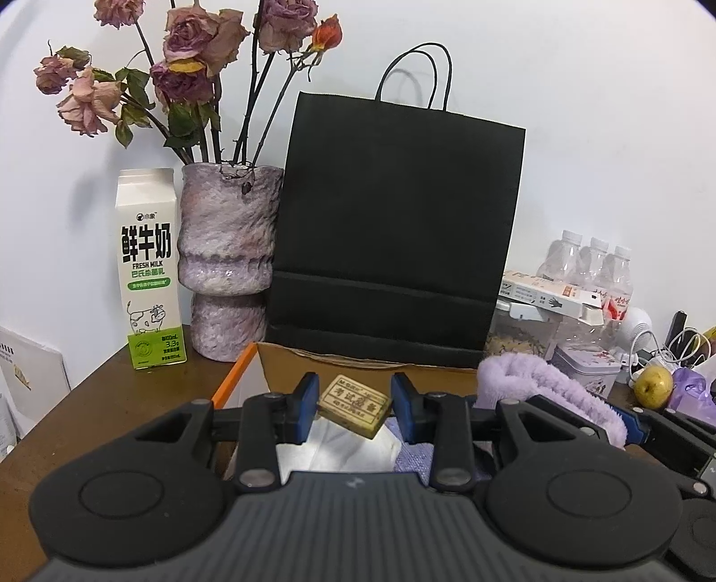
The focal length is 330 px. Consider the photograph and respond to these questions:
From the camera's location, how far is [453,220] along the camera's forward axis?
338mm

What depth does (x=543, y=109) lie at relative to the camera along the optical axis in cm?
39.0

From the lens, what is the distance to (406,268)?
0.358m

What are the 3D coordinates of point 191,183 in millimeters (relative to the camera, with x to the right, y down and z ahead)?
(-182, -127, 322)

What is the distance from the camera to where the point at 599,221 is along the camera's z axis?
1.444 ft

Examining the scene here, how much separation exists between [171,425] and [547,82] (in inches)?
23.18

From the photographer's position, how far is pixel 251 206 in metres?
0.340

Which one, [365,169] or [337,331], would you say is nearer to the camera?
[365,169]

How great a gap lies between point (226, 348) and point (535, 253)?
467mm

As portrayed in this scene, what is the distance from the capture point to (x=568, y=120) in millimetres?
392

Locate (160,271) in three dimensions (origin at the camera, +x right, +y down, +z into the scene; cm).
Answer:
(-21.9, -3.0, 32.9)

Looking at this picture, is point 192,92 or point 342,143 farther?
point 342,143

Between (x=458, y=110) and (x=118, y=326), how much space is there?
68.3 centimetres

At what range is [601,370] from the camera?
1.209 ft

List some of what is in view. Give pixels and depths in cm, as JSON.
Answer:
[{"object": "milk carton", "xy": [147, 269], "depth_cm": 31.8}, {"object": "open cardboard box", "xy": [368, 369], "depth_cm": 32.0}, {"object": "small tan eraser block", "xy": [354, 405], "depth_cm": 13.5}, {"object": "black paper bag", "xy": [394, 233], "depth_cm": 34.8}]

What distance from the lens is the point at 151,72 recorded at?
0.209 meters

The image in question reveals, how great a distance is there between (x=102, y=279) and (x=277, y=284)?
404mm

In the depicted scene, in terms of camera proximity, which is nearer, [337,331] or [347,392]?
[347,392]
